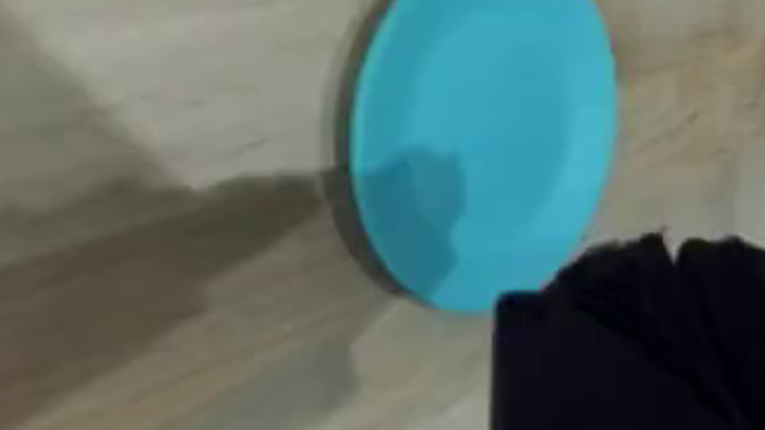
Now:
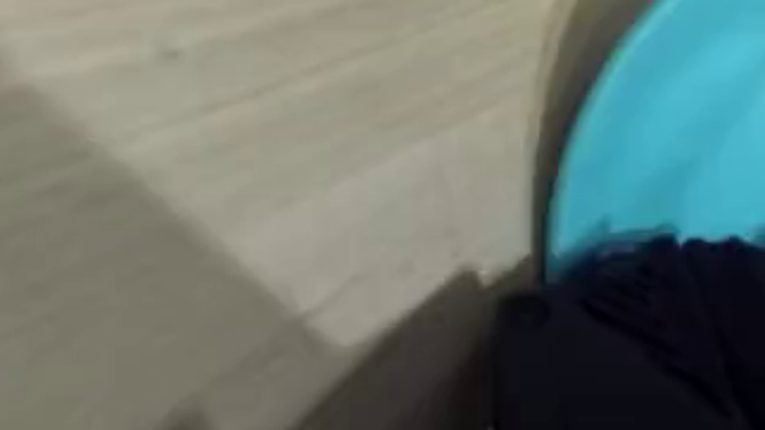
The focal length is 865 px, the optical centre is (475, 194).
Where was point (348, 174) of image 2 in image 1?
[133, 23]
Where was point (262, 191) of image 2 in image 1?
[53, 18]
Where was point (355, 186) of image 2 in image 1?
[140, 33]
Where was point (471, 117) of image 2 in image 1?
[263, 6]
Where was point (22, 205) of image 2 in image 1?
out of view
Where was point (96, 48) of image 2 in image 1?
out of view
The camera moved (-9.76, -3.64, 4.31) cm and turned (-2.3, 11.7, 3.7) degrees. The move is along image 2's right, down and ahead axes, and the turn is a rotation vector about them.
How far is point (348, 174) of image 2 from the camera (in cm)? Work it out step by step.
In image 1: (133, 23)
Lens distortion: small
Without the rotation = (133, 23) rotated by (2.3, -11.7, -3.7) degrees = (-110, -4)
Disparity in x = -110 - 348 = -458 px
Pixels from centre = -110 - 475 = -585 px
Depth = (focal length × move right - pixels from centre × move ahead) / disparity = (865 × (-9.76) - (-585) × 4.31) / (-458) = (-8442.4 - (-2521.35)) / (-458) = -5921.05 / (-458) = 12.9 cm
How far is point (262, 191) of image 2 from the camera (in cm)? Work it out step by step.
In image 1: (53, 18)
Lens distortion: small
Without the rotation = (53, 18) rotated by (2.3, -11.7, -3.7) degrees = (-213, -8)
Disparity in x = -213 - 262 = -475 px
Pixels from centre = -213 - 475 = -688 px
Depth = (focal length × move right - pixels from centre × move ahead) / disparity = (865 × (-9.76) - (-688) × 4.31) / (-475) = (-8442.4 - (-2965.28)) / (-475) = -5477.12 / (-475) = 11.5 cm
